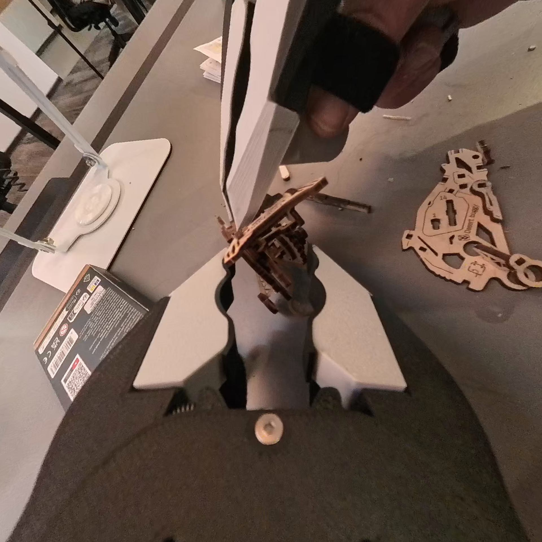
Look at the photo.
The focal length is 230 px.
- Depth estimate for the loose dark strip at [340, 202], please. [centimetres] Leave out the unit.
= 16.8
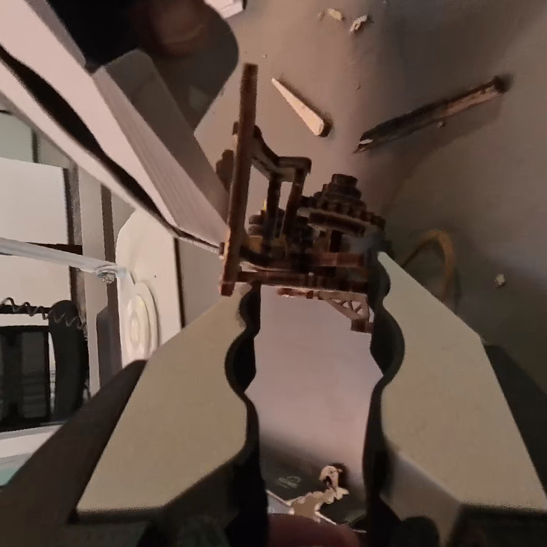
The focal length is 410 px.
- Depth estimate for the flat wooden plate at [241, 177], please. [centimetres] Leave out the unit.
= 11.4
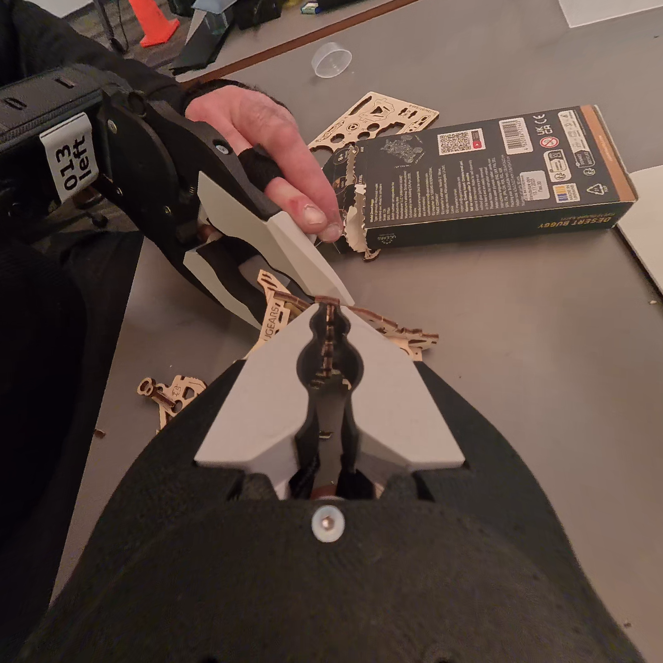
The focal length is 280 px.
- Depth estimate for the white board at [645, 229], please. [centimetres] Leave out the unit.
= 17.1
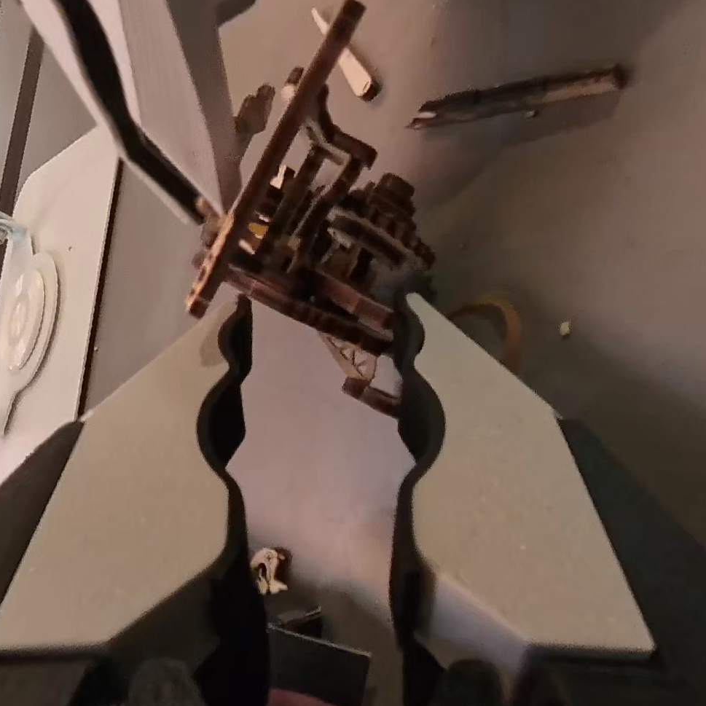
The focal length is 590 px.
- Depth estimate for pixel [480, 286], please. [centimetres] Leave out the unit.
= 14.6
